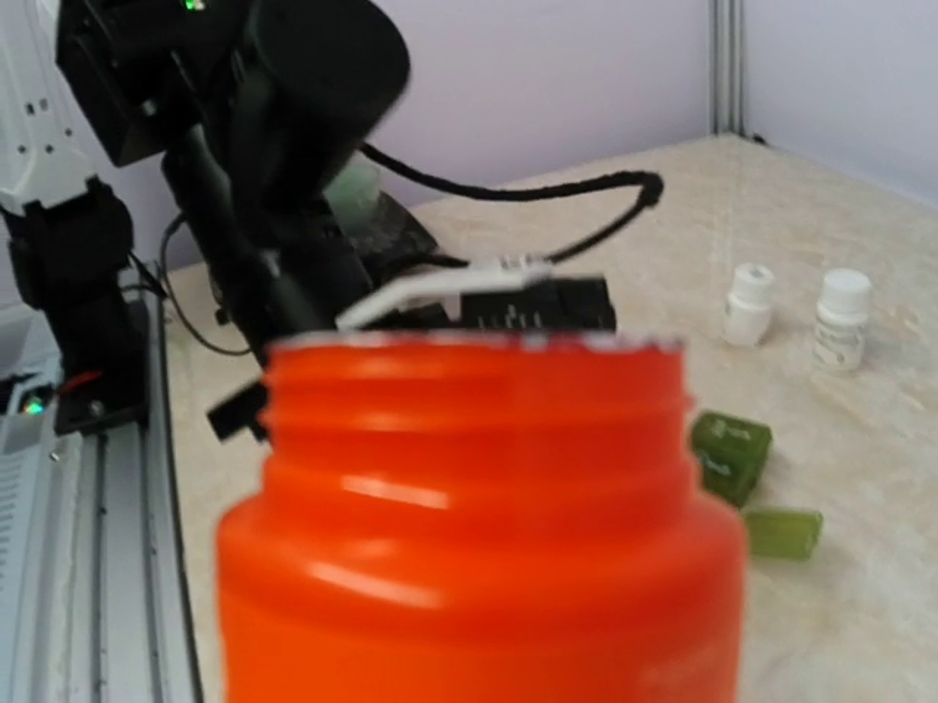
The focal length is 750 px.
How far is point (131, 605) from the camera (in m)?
0.35
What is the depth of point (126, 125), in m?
0.27
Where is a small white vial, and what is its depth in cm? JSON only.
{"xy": [844, 300], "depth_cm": 42.0}
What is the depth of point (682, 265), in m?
0.60
